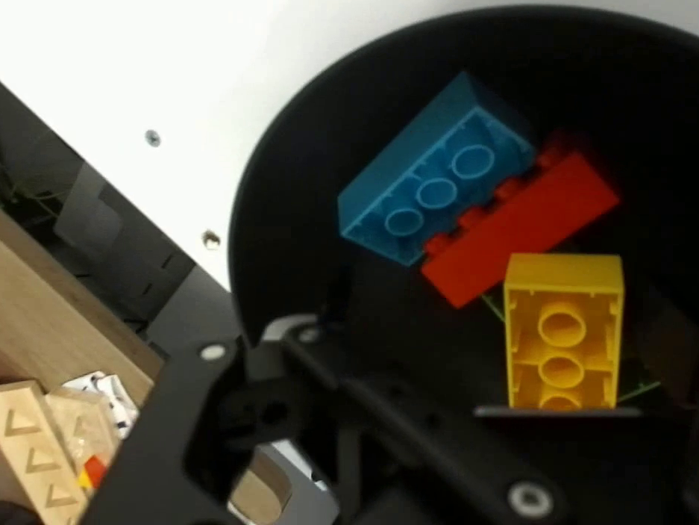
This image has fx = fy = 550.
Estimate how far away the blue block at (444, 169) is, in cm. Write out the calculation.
Actual size ≈ 5.9 cm
Endpoints: (366, 247), (508, 106)
Apparent size = √((508 − 366)² + (247 − 106)²) = 200 px
Depth = focal length × actual size / apparent size = 550 × 5.9 / 200 = 16.2 cm
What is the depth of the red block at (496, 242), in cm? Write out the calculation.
Actual size ≈ 6.0 cm
Endpoints: (438, 289), (591, 167)
Apparent size = √((591 − 438)² + (289 − 167)²) = 196 px
Depth = focal length × actual size / apparent size = 550 × 6.0 / 196 = 16.8 cm
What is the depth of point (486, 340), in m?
0.223
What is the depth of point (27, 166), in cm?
111.2
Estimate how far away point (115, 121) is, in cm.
25.4
